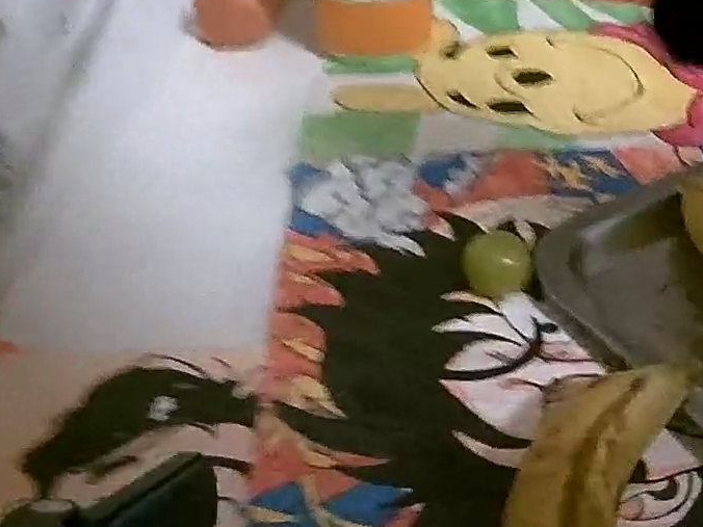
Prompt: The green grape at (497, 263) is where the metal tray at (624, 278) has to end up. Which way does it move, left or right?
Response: left

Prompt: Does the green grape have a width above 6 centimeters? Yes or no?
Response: no

